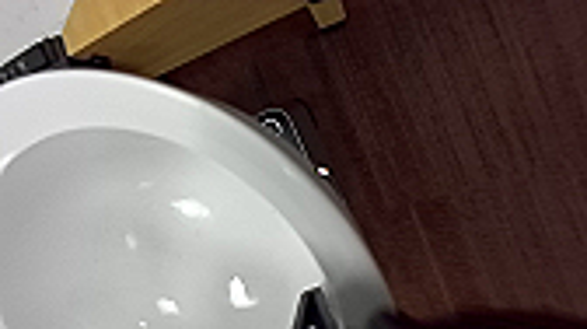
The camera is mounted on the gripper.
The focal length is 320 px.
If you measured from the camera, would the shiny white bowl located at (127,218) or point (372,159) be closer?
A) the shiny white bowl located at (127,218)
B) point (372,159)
A
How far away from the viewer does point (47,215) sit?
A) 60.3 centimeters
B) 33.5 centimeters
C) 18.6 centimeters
C
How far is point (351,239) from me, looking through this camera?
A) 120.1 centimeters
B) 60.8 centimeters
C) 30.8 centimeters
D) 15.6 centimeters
D
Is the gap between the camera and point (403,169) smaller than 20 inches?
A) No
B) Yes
A
